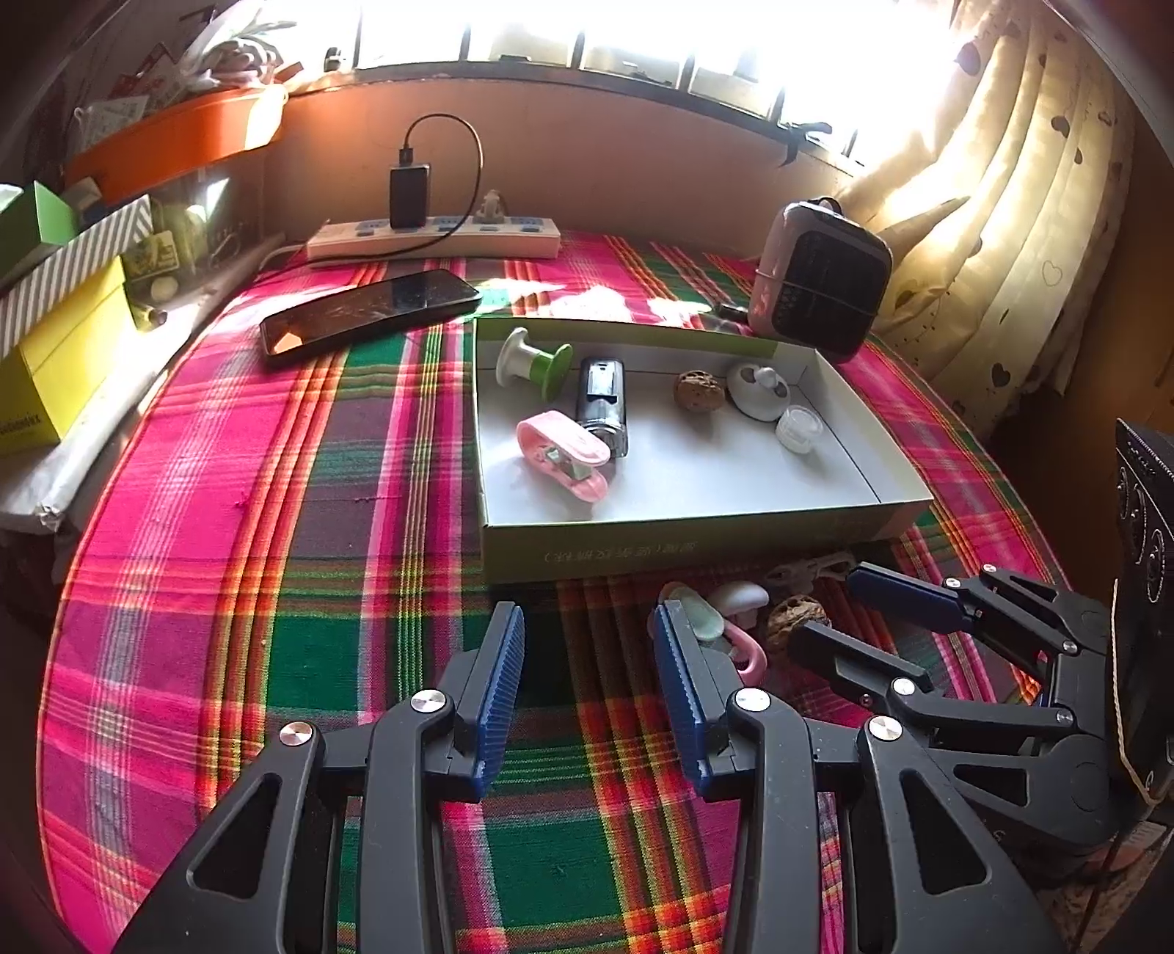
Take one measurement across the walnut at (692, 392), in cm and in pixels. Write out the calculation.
Real size ≈ 3.0 cm
Opposite edges: (673, 392), (725, 392)
Size in pixels = 725 - 673 = 52 px
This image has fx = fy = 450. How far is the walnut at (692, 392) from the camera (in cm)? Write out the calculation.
Depth = focal length * real size / size in pixels = 450 * 3.0 / 52 = 26.0 cm
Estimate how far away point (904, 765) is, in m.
0.053
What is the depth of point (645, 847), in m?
0.112
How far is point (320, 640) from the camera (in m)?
0.138
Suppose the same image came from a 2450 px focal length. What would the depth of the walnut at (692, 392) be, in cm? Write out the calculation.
Depth = focal length * real size / size in pixels = 2450 * 3.0 / 52 = 141.3 cm
